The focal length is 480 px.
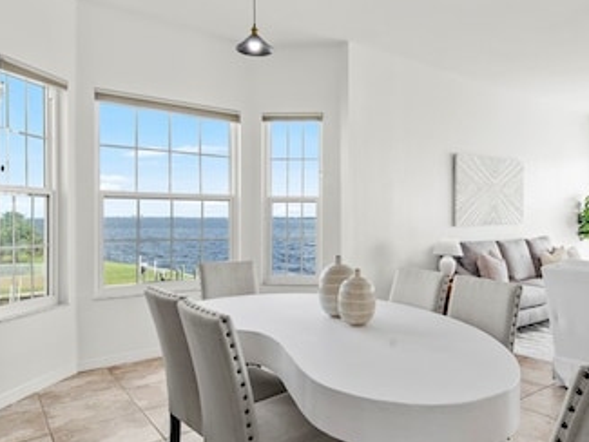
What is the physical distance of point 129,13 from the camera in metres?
4.21

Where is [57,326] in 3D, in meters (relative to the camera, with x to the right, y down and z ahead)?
(-1.73, 0.80, 3.83)

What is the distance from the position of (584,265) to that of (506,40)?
8.01ft

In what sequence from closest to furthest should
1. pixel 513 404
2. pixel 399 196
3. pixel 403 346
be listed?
pixel 513 404
pixel 403 346
pixel 399 196

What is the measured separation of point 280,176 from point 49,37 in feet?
6.92

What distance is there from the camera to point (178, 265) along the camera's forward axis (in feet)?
14.8

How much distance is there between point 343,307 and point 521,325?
11.3 feet

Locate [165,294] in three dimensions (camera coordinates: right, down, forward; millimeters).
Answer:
(-513, 308, 2057)

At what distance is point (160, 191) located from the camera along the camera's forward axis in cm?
445

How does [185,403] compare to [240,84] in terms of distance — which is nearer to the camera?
[185,403]

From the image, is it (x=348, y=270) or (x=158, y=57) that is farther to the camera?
(x=158, y=57)

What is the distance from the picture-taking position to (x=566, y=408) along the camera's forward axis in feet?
3.21

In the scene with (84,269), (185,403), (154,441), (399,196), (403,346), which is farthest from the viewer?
(399,196)

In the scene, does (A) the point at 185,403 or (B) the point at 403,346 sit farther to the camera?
(A) the point at 185,403

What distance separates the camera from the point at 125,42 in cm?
422

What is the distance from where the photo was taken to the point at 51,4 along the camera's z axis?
12.4 ft

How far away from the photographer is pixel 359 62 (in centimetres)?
461

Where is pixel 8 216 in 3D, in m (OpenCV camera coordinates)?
(-1.94, -0.02, 3.63)

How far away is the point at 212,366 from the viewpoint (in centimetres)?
170

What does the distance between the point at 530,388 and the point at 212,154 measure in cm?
339

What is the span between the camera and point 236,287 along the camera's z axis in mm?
3370

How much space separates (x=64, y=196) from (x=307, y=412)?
10.3 feet

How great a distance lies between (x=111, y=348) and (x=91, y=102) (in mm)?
1995
